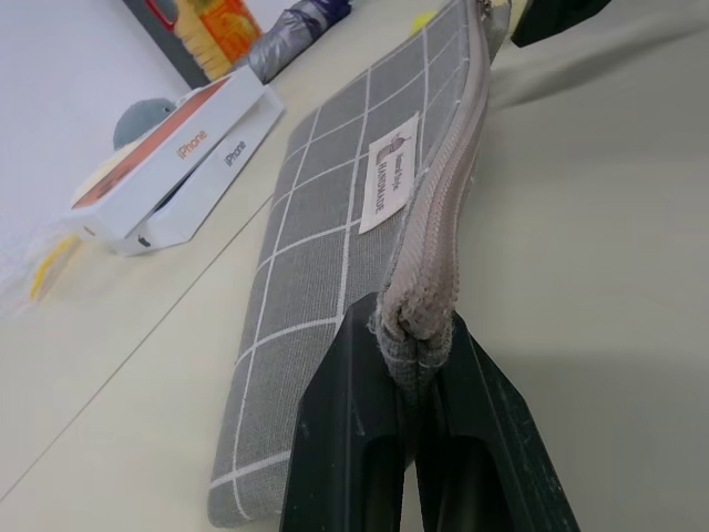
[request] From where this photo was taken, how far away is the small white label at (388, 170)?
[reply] Approx. 156 mm
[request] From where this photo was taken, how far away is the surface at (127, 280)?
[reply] Approx. 322 mm
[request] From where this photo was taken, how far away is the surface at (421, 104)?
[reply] Approx. 167 mm
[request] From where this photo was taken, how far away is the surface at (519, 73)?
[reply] Approx. 213 mm
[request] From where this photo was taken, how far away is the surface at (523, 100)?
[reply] Approx. 194 mm
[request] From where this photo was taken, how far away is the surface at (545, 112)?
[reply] Approx. 179 mm
